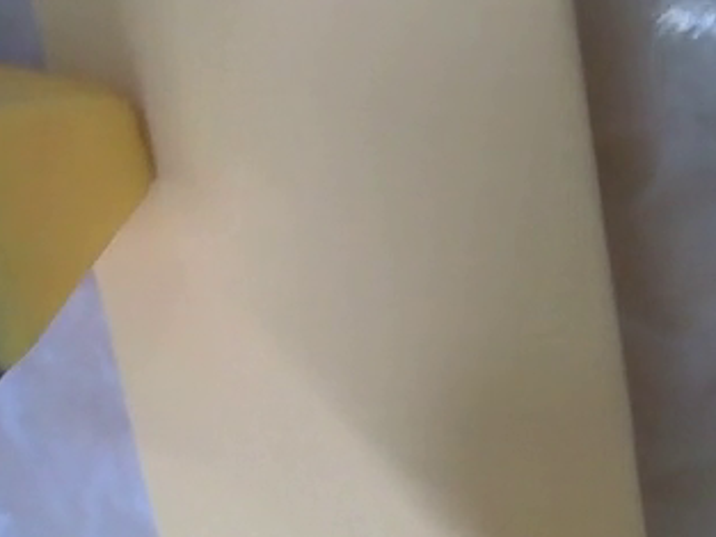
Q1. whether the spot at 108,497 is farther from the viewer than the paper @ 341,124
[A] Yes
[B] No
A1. A

